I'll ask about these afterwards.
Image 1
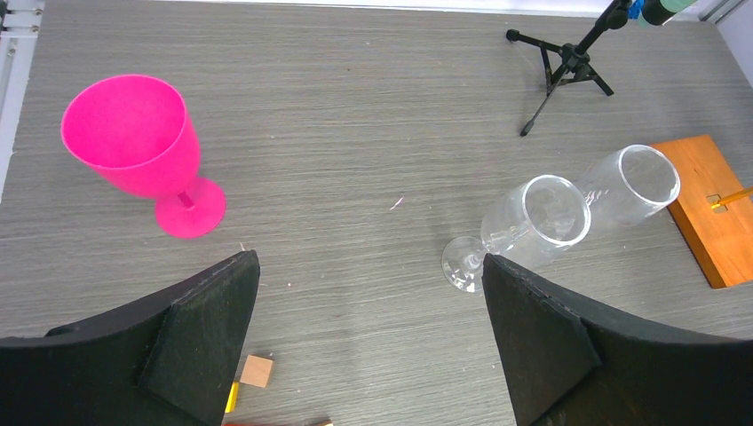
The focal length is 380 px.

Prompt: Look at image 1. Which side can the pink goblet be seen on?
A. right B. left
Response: B.

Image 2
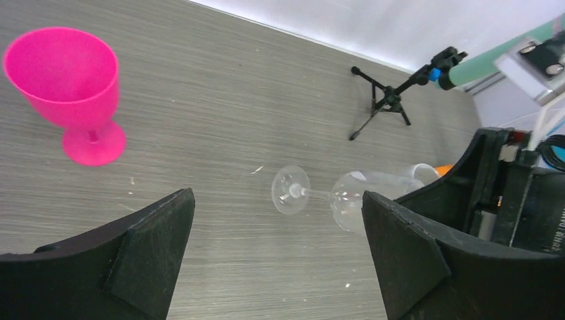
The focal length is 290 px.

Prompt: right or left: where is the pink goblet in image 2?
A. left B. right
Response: A.

